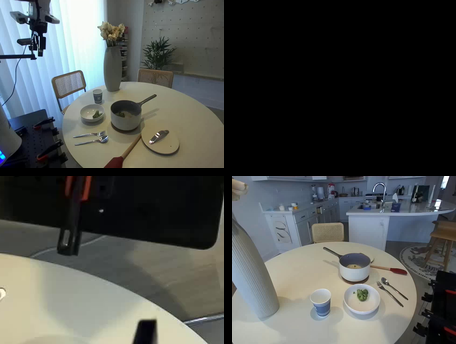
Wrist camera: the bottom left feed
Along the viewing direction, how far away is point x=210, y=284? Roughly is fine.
Estimated at 5 feet.

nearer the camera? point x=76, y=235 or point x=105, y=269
Point x=76, y=235 is closer.

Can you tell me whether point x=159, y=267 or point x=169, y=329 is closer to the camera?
Point x=169, y=329 sits closer.

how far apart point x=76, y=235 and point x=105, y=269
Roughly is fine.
Best guess: 3 feet.

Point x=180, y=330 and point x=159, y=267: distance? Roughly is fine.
My estimate is 3 feet.

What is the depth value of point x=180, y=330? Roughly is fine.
I'd estimate 2 feet.

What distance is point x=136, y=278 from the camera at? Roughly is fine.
It's about 5 feet away.

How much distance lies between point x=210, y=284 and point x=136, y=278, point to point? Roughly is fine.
My estimate is 1 foot.

